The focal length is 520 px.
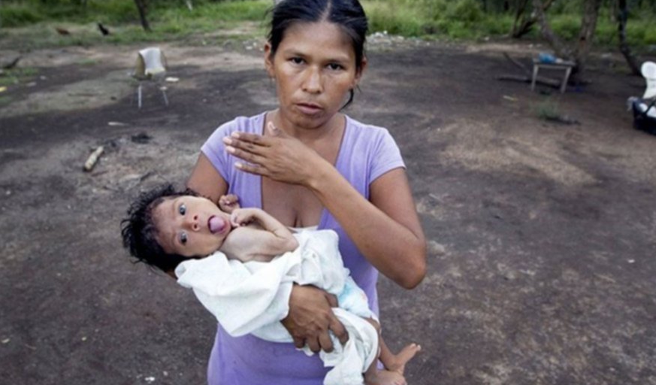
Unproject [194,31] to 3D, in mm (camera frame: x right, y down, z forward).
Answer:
(-4934, -5950, 19227)

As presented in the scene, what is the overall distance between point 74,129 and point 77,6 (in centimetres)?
2040

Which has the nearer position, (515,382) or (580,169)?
(515,382)

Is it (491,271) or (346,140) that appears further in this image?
(491,271)

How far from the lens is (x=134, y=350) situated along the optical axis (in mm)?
3241

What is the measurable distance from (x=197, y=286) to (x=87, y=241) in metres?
3.75

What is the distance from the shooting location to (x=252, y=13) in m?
24.2

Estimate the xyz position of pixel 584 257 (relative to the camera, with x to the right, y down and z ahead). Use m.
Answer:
(2.14, 0.54, 4.46)

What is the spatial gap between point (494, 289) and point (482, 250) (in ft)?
1.93

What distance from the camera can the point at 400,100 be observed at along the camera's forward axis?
9.55 m

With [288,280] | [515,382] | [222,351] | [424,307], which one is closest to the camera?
[288,280]

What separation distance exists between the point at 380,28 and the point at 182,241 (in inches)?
699

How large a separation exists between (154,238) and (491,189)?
489 centimetres

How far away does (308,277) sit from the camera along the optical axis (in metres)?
1.23

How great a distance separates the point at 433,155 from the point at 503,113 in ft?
8.93

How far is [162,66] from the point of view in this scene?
29.5 feet

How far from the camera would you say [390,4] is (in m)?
19.6

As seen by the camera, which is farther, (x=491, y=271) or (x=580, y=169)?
(x=580, y=169)

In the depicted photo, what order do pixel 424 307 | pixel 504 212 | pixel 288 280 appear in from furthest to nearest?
pixel 504 212 > pixel 424 307 > pixel 288 280

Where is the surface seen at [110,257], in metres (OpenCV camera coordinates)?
(-1.80, 0.54, 4.29)

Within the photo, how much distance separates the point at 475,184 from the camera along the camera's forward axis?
5895 mm

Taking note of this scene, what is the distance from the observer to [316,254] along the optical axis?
1248 millimetres

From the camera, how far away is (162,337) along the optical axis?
3.37 metres
